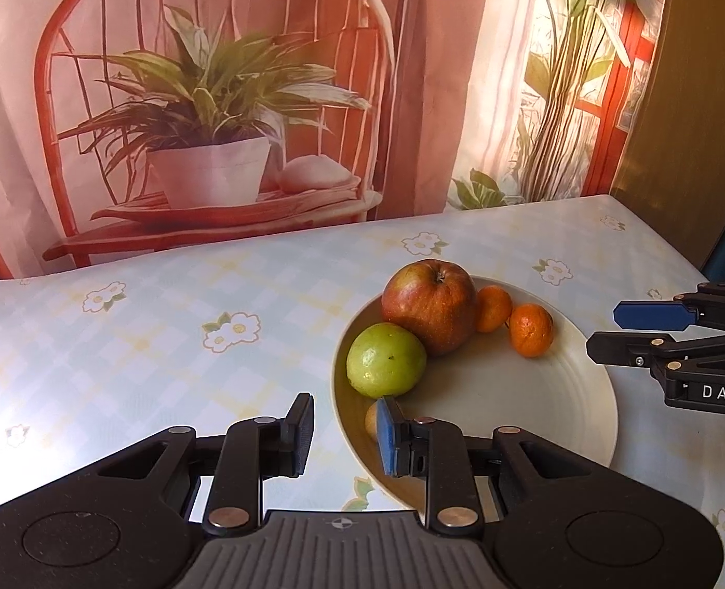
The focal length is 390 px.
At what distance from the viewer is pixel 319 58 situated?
1.179 feet

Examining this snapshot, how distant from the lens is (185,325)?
0.920 ft

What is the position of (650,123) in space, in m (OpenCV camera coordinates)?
(0.552, -0.329, 0.531)

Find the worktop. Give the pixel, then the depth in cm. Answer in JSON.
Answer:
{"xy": [142, 353], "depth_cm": 25.7}

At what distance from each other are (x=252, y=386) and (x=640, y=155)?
785 mm

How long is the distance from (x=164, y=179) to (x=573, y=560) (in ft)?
1.56

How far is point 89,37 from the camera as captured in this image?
0.25 metres

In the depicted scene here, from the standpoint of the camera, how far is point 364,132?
44.3cm

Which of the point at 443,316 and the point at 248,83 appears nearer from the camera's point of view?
the point at 443,316

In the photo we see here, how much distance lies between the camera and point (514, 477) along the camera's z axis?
7.3cm

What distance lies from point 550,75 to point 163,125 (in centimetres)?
52.1

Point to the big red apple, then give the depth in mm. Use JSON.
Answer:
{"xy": [430, 304], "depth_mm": 239}

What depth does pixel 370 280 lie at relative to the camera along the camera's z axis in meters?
0.33

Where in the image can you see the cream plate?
[532,427]

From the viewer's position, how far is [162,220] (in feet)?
1.42

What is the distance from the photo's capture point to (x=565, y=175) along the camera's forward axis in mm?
591

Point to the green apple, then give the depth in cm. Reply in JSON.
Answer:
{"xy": [385, 359], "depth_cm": 22.0}

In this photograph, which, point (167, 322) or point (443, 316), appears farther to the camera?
point (167, 322)

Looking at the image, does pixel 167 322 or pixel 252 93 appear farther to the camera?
pixel 252 93

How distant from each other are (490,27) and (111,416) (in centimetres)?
56.3

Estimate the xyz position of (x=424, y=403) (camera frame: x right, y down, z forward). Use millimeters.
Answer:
(40, 70, 242)
